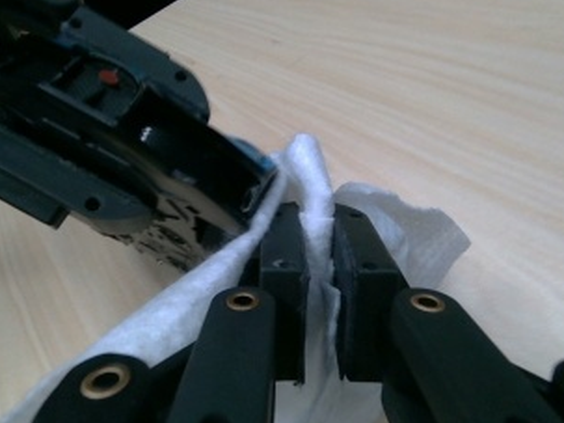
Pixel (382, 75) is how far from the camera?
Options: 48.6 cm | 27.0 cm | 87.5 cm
27.0 cm
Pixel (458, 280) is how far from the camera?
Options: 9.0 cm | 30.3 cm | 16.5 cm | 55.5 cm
16.5 cm
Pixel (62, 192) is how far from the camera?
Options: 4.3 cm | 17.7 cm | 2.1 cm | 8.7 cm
8.7 cm
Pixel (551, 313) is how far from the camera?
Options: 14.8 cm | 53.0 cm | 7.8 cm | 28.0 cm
14.8 cm
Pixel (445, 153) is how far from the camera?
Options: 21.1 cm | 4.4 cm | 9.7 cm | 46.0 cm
21.1 cm
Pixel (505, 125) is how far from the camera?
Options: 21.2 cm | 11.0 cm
21.2 cm
